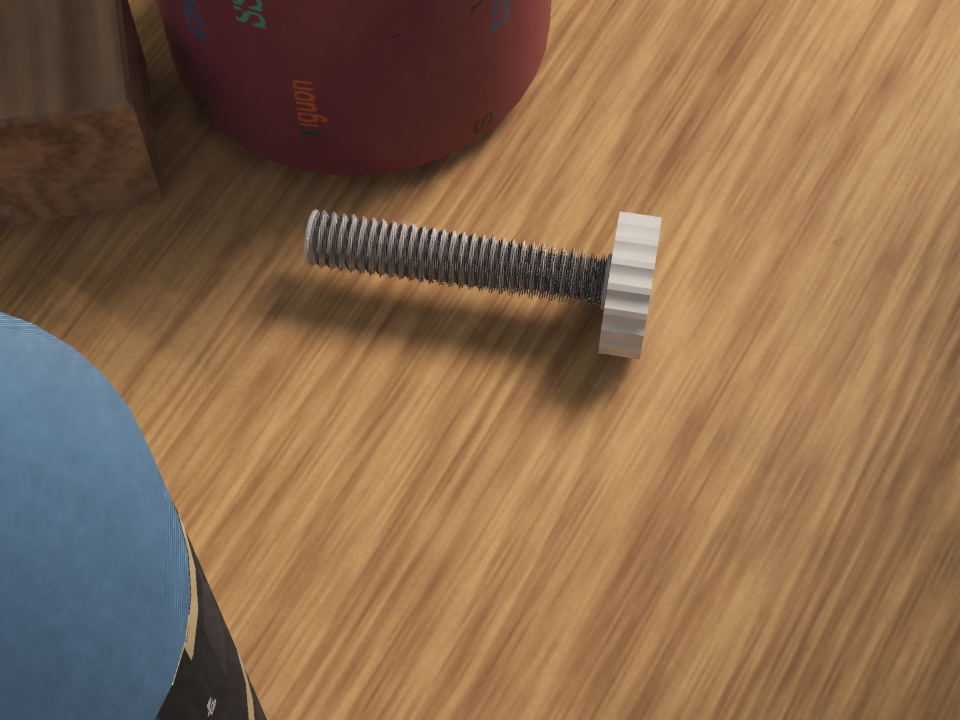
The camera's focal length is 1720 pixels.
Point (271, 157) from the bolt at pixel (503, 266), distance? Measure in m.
0.060 meters.
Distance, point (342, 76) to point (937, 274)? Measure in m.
0.131 meters.
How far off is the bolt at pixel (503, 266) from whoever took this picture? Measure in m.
0.344 meters.
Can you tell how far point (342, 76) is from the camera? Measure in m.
0.336 meters.
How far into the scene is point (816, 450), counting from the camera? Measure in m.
0.345 meters.
